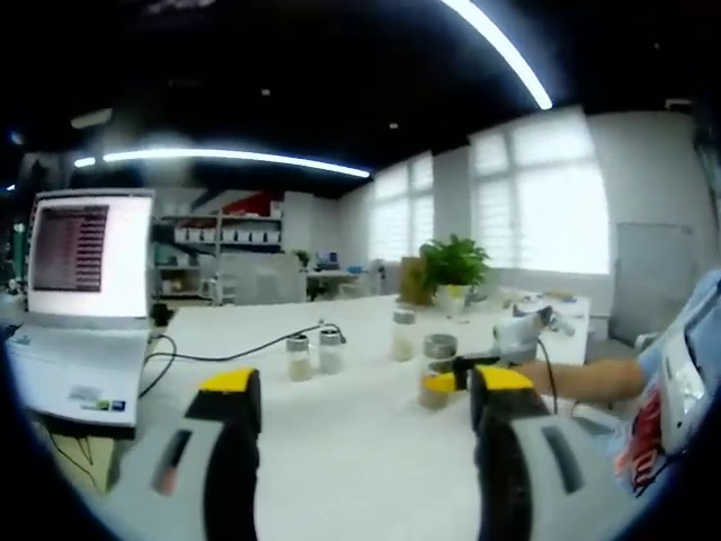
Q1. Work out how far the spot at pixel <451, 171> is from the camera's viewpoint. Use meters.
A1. 2.923

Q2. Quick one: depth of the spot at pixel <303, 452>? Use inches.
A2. 8.9

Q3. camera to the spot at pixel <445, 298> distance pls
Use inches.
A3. 41.1

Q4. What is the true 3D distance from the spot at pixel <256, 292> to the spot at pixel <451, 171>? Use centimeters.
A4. 284.1

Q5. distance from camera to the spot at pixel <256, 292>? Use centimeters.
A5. 141.6

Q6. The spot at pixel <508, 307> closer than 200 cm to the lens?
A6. yes

